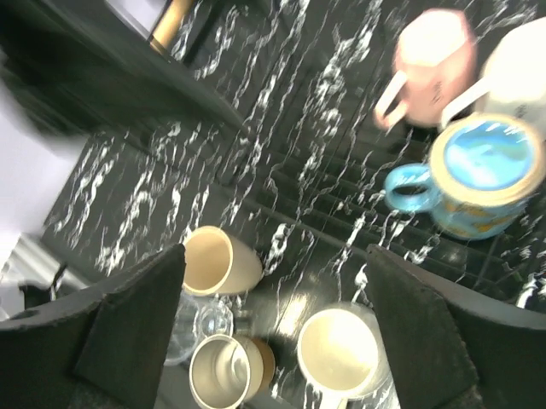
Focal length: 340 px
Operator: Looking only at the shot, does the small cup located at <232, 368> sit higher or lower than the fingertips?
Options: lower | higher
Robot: lower
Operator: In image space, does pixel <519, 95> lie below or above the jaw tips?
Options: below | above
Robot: above
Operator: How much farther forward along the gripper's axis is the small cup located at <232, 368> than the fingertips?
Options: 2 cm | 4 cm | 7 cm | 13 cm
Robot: 4 cm
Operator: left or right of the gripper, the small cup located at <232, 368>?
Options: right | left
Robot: left
